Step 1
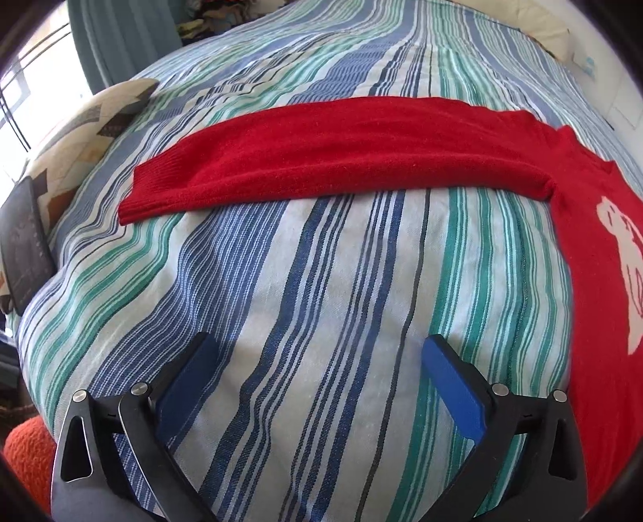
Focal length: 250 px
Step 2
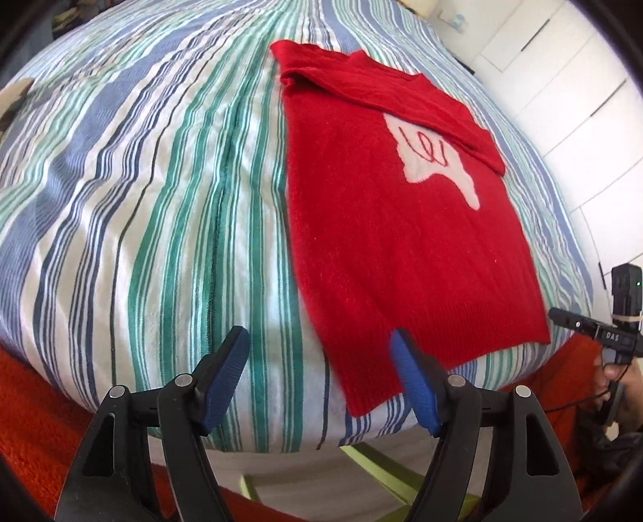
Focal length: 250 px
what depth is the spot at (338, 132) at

0.188 m

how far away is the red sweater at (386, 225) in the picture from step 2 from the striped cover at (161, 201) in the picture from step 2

0.147 m

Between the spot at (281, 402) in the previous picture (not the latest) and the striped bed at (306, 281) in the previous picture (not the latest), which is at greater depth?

the striped bed at (306, 281) in the previous picture (not the latest)

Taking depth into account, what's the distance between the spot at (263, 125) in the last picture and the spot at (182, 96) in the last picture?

0.093 m

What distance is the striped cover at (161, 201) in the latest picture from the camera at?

0.125 m

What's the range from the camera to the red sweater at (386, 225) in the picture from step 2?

0.164 m

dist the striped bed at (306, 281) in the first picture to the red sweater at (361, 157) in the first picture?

0.079 m

